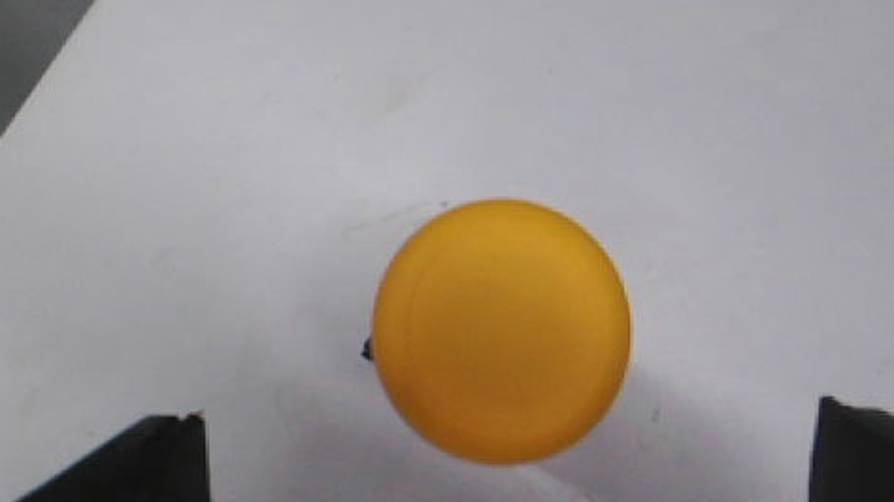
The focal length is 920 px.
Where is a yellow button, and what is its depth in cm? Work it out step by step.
Pixel: (502, 331)
Edge pixels: (499, 200), (499, 465)
Size in the image = 465 - 200 = 265 px
Real size ≈ 3.9 cm
Depth = focal length · real size / size in the image = 920 · 3.9 / 265 = 13.5 cm
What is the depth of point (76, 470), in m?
0.09
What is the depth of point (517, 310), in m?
0.14
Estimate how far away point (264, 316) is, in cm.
20.5
